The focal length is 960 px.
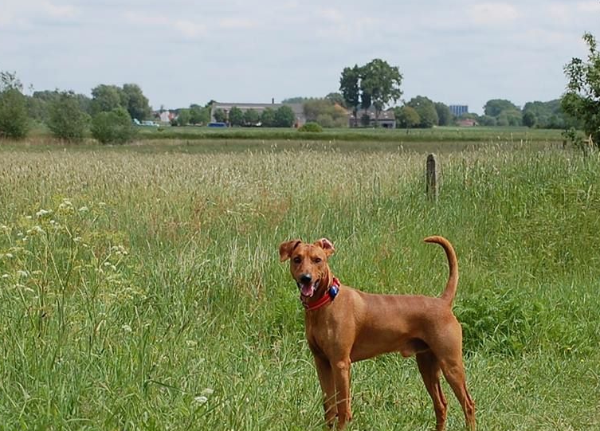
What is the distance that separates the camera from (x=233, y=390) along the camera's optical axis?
18.8ft

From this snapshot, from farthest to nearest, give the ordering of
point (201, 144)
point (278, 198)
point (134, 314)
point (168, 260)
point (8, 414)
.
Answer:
point (201, 144)
point (278, 198)
point (168, 260)
point (134, 314)
point (8, 414)

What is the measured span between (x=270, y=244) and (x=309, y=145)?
3666 cm

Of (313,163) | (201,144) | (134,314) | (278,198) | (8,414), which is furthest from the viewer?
(201,144)

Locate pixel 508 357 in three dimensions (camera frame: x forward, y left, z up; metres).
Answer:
(8.52, -1.83, -1.25)

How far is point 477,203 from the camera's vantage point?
13.1m

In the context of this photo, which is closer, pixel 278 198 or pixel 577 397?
pixel 577 397

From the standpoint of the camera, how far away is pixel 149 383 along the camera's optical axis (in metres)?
5.33

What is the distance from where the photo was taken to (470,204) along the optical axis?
1309 centimetres

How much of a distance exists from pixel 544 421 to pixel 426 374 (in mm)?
928

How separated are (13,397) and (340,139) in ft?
206

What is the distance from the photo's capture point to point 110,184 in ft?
44.7

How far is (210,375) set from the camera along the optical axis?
19.3 ft

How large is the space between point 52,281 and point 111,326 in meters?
0.63

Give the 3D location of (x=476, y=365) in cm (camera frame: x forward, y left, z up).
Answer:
(806, -147, -125)

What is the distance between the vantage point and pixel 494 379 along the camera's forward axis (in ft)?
25.1

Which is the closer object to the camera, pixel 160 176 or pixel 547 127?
pixel 160 176

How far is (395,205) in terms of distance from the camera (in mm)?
13061

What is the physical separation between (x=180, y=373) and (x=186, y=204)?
6.75m

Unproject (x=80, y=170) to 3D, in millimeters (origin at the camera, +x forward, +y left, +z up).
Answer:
(15152, 3483, 707)

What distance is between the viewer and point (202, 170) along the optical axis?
51.5 feet

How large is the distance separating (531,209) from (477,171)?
1.53 m

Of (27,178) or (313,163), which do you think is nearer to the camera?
(27,178)
